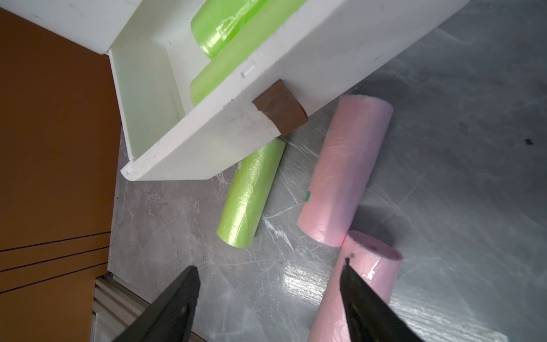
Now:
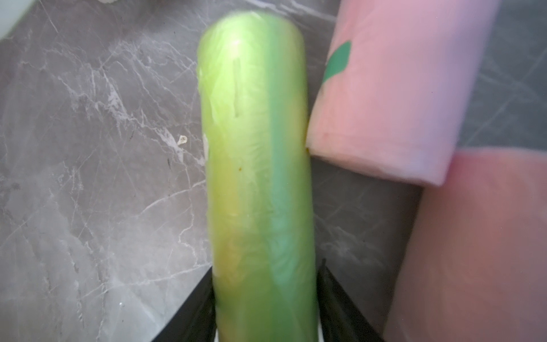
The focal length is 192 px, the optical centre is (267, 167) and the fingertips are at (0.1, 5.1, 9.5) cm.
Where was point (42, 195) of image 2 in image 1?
[178, 210]
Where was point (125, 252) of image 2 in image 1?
[217, 248]
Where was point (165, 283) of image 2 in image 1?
[235, 267]
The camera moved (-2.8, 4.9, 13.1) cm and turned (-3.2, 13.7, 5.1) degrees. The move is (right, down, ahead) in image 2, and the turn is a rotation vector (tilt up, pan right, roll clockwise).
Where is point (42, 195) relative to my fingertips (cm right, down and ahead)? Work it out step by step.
Match in image 1: (178, 210)
Lens distortion: small
Corrected for the turn = (178, 210) rotated by (3.2, -13.7, -5.1) degrees = (120, 216)
Disparity in x = 120 - 42 = 78 px
Pixels from centre = 120 - 267 = -147 px
Depth = (focal length * move right - pixels from centre * move ahead) / disparity = (192 * (-2.8) - (-147) * 13.1) / 78 = (-537.6 - (-1925.7)) / 78 = 1388.1 / 78 = 17.8 cm
Right of the camera ≈ -21.0 cm
Down from the camera ≈ 2.5 cm
Offset = (right, down, depth) - fingertips = (-21.0, 2.5, 17.8) - (0.1, 5.1, 9.5) = (-21.1, -2.6, 8.3) cm
If I closed now, would that point be between the fingertips? no
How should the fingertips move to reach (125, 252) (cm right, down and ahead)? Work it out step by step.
Match in image 1: (217, 248)
Lens distortion: small
Corrected for the turn = (217, 248) rotated by (3.2, -13.7, -5.1) degrees = (173, 249)
Disparity in x = 173 - 125 = 48 px
Pixels from centre = 173 - 267 = -94 px
Depth = (focal length * move right - pixels from centre * move ahead) / disparity = (192 * (-2.8) - (-94) * 13.1) / 48 = (-537.6 - (-1231.4)) / 48 = 693.8 / 48 = 14.5 cm
Right of the camera ≈ -10.8 cm
Down from the camera ≈ 6.0 cm
Offset = (right, down, depth) - fingertips = (-10.8, 6.0, 14.5) - (0.1, 5.1, 9.5) = (-10.9, 0.9, 5.0) cm
If I closed now, would that point be between the fingertips? no
